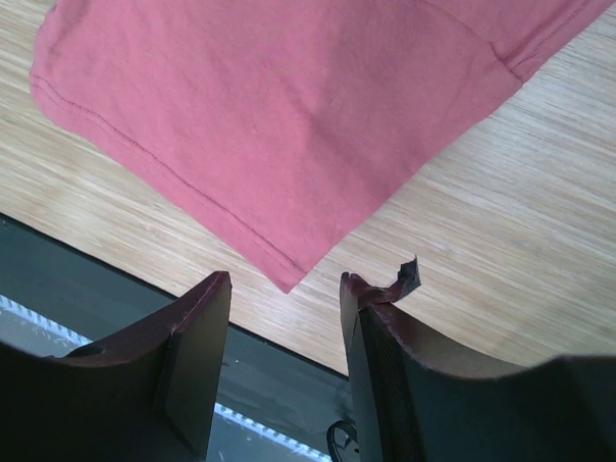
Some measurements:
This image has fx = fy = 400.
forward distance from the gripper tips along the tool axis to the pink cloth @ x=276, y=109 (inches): 3.6
